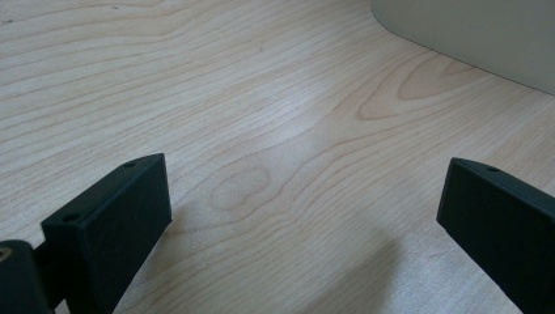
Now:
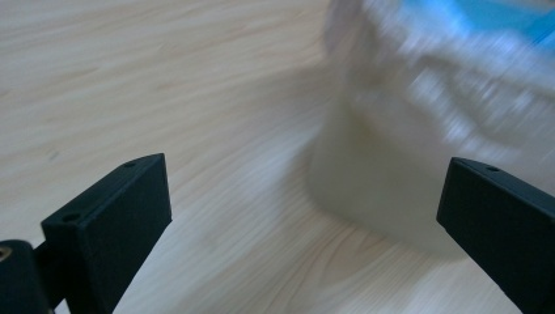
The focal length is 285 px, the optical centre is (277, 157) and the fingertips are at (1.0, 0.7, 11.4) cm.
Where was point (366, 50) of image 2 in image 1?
out of view
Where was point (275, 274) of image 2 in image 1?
[339, 81]
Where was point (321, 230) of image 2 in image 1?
[394, 50]
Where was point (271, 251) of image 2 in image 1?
[333, 60]
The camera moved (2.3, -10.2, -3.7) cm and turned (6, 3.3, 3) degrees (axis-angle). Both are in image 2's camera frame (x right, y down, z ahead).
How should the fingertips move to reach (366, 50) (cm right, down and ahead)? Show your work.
Match in image 1: out of view, so can't triangulate
Depth by eye ~ 13.9 cm
Right of the camera = (x - centre x) * depth / focal length = (366 - 277) * 13.9 / 285 = 4.3 cm
Down from the camera = (y - centre y) * depth / focal length = (50 - 157) * 13.9 / 285 = -5.2 cm
Offset = (right, down, depth) - fingertips = (4.3, -5.2, 13.9) - (1.0, 0.7, 11.4) = (3.3, -5.9, 2.5) cm
Between the fingers? no
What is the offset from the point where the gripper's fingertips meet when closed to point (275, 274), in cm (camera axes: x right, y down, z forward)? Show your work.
Match in image 1: (339, 81)
Lens distortion: small
Corrected for the turn = (339, 81) rotated by (-6, -3.3, -3) degrees = (318, 110)
Shift in y = 110 - 274 = -164 px
Pixels from centre = 110 - 157 = -47 px
Depth = (focal length * move down - pixels from centre * move ahead) / shift = (285 * (-10.2) - (-47) * (-3.7)) / (-164) = (-2907 - 173.9) / (-164) = -3080.9 / (-164) = 18.8 cm
Right of the camera = (x - centre x) * depth / focal length = (275 - 277) * 18.8 / 285 = -0.1 cm
Down from the camera = (y - centre y) * depth / focal length = (274 - 157) * 18.8 / 285 = 7.7 cm
Offset = (right, down, depth) - fingertips = (-0.1, 7.7, 18.8) - (1.0, 0.7, 11.4) = (-1.1, 7.0, 7.4) cm
Between the fingers? no
